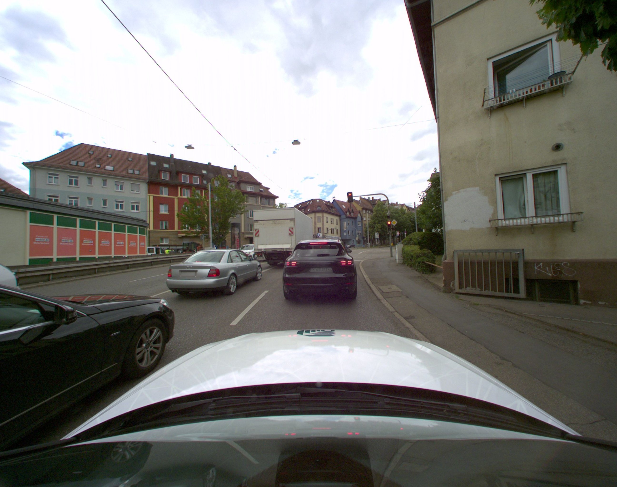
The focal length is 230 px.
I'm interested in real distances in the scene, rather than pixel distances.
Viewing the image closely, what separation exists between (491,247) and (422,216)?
42.7 ft

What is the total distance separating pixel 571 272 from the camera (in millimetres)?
4925

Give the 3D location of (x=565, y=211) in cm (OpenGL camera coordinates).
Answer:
(557, 67, -509)

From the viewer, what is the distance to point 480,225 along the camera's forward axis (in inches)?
233

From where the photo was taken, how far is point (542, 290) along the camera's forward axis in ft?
17.5

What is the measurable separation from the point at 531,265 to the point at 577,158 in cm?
242

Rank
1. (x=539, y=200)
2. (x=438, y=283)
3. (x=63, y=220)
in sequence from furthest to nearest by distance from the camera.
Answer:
(x=63, y=220) > (x=438, y=283) > (x=539, y=200)

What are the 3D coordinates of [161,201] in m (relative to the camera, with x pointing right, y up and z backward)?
(-29.03, 7.73, -44.20)

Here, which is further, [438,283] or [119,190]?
[119,190]

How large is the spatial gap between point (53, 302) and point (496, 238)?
7693mm

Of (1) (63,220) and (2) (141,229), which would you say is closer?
(1) (63,220)

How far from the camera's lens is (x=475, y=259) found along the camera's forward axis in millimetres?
5908

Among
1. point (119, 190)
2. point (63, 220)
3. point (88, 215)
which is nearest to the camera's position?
point (63, 220)

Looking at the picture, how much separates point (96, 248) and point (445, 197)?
18992 millimetres

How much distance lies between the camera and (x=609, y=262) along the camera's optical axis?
4.65 m

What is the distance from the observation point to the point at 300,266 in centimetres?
571

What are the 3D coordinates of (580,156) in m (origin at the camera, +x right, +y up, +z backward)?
(5.75, 1.82, -4.97)

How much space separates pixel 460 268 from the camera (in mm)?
6044

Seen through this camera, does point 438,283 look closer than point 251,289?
Yes

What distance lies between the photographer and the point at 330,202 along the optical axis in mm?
78242

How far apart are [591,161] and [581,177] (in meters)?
0.35

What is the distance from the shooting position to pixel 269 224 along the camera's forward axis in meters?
13.6

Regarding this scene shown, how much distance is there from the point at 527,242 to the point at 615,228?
4.41 feet
